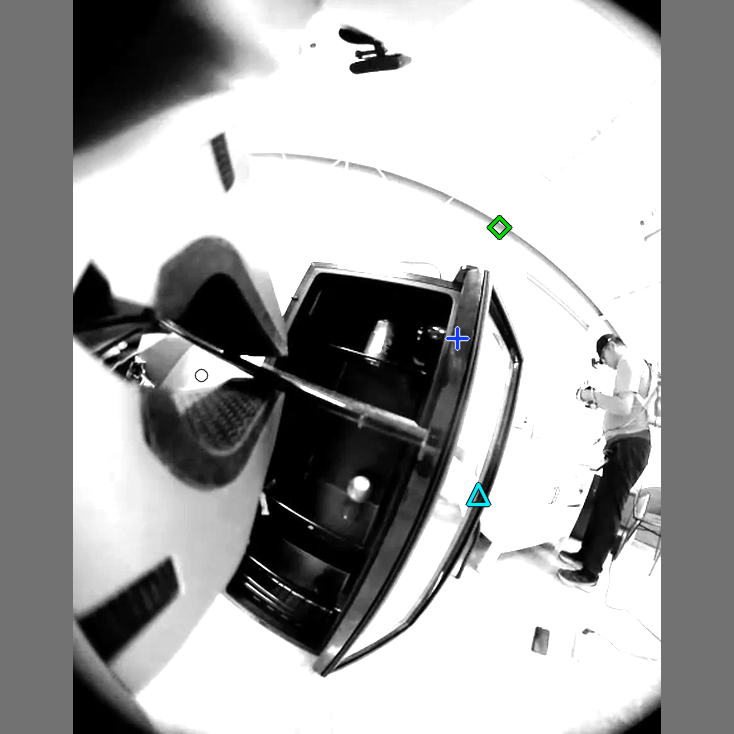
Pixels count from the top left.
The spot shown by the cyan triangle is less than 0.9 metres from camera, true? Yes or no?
Yes.
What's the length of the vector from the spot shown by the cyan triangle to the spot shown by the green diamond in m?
~2.30 metres.
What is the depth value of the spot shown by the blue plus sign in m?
~0.26 metres.
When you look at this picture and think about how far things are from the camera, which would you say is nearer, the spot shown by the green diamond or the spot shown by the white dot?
The spot shown by the white dot.
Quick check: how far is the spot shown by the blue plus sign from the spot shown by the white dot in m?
~1.13 metres.
